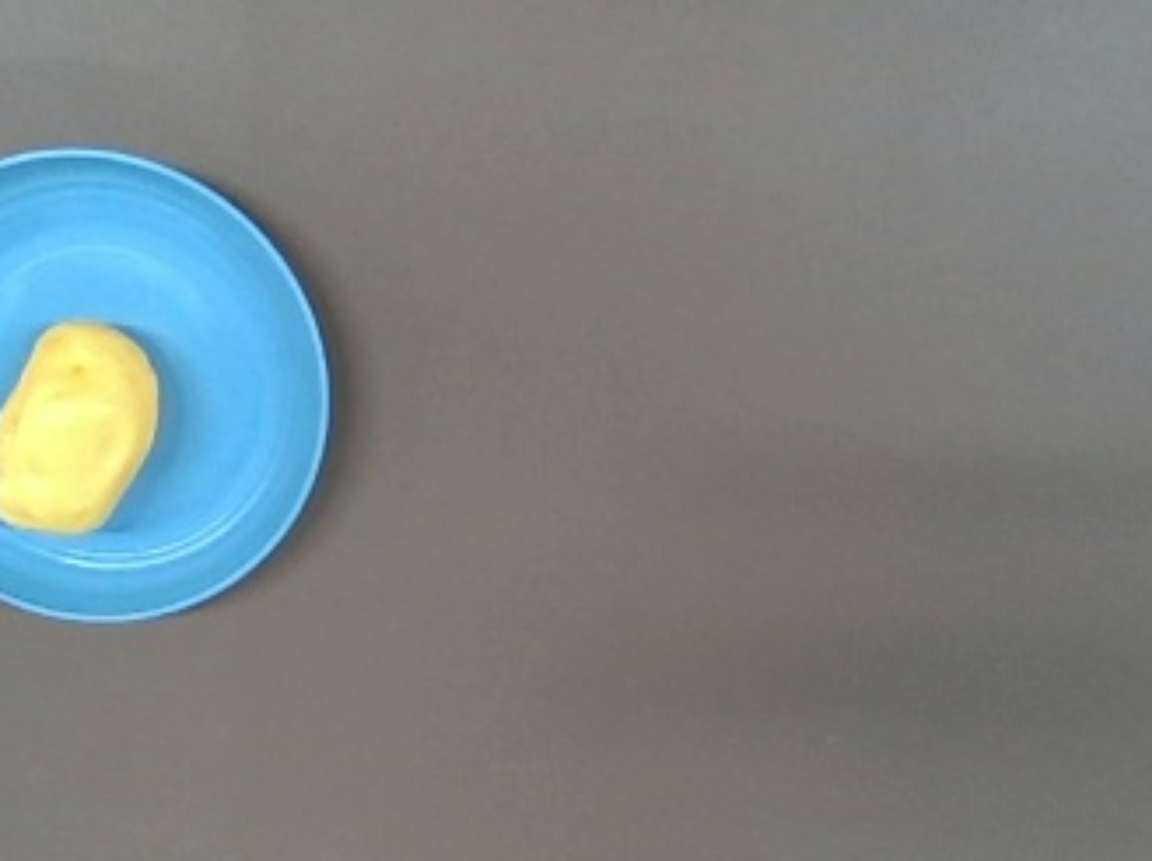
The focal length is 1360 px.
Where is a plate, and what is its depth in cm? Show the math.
Location: (47, 239)
Opposite edges: (89, 152), (89, 621)
Size in pixels = 621 - 152 = 469 px
Physical size: about 19.9 cm
Distance from the camera = focal length * physical size / size in pixels = 1360 * 19.9 / 469 = 57.7 cm
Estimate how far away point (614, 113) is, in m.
0.555
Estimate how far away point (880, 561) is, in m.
0.605
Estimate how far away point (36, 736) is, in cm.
62.8
